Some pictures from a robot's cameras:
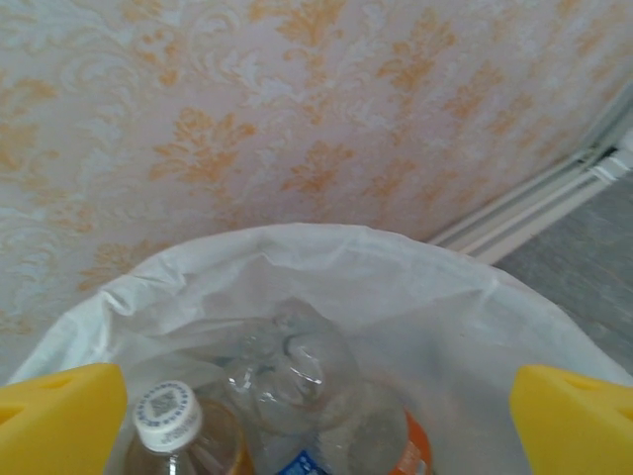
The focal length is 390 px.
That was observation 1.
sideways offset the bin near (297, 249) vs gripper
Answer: left 0.9 cm
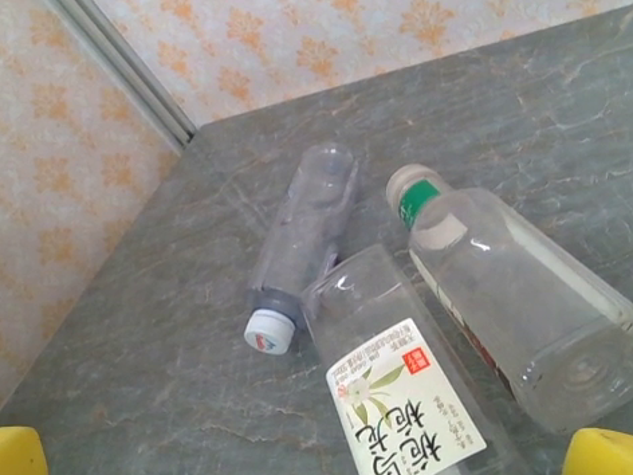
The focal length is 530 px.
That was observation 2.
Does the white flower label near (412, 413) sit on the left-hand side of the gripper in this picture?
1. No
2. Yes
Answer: 1
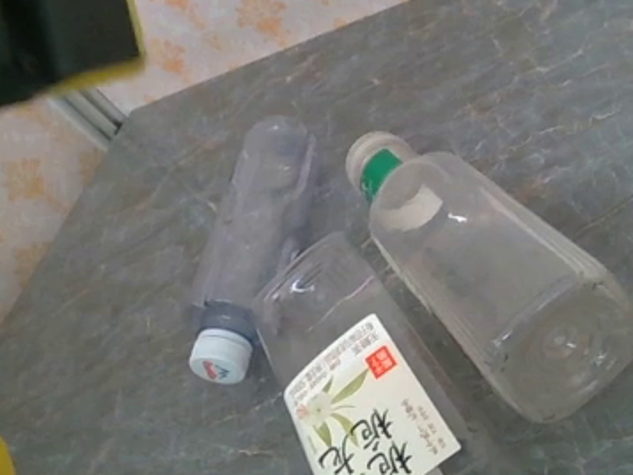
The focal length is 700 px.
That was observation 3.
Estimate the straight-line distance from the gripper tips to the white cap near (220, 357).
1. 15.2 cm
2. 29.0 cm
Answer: 2
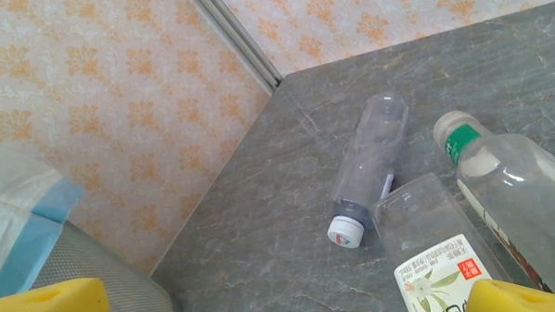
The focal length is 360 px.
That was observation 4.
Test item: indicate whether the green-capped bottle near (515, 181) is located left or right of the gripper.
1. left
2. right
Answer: 2
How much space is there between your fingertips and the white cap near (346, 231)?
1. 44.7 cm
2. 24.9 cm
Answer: 2
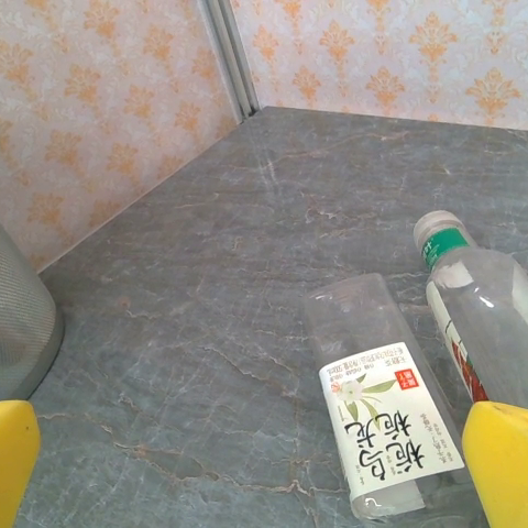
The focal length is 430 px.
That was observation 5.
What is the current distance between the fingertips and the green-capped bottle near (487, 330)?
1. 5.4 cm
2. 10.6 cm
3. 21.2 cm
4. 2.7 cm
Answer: 3
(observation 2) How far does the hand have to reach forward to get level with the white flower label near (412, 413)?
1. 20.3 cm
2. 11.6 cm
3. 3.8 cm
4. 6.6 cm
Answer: 2
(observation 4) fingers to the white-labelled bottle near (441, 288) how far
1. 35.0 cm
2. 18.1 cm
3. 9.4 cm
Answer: 2
